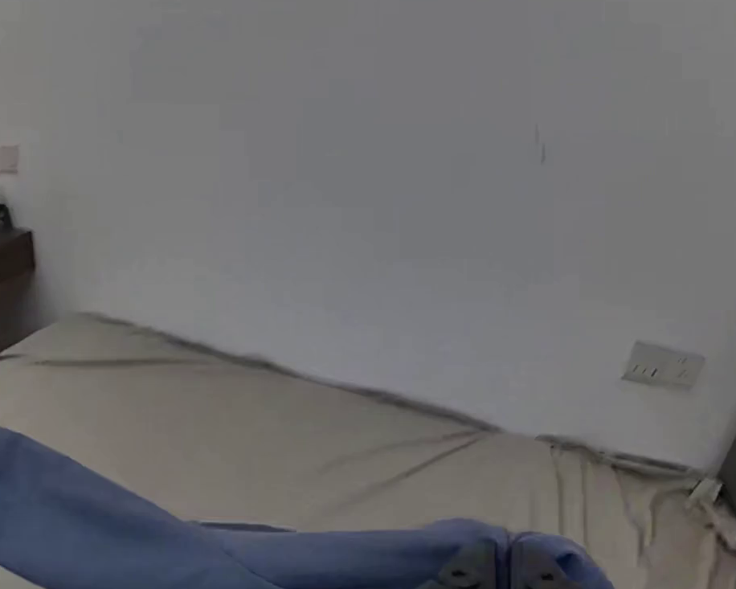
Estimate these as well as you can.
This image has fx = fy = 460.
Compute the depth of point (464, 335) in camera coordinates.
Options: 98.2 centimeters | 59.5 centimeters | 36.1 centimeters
98.2 centimeters
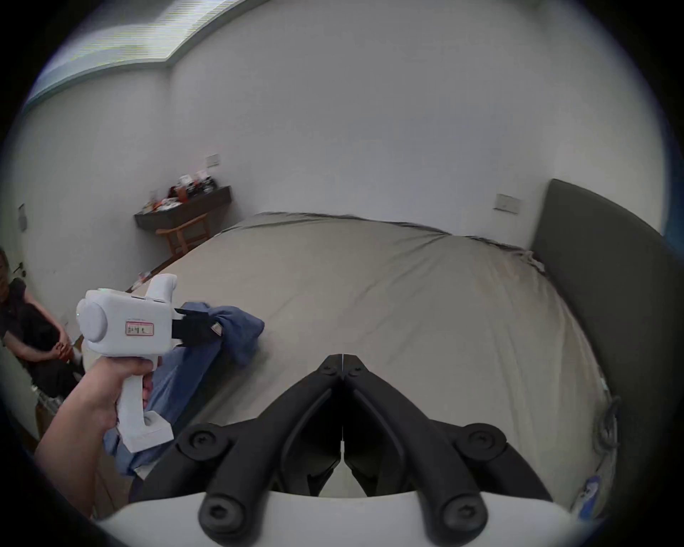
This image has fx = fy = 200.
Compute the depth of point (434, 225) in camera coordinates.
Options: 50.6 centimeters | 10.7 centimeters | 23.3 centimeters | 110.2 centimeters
110.2 centimeters
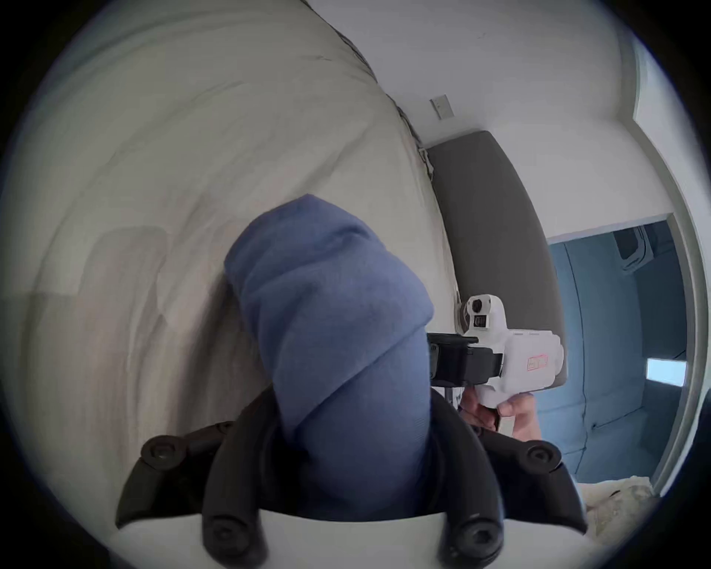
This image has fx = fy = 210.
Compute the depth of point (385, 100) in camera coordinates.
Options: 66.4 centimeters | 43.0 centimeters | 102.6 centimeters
66.4 centimeters
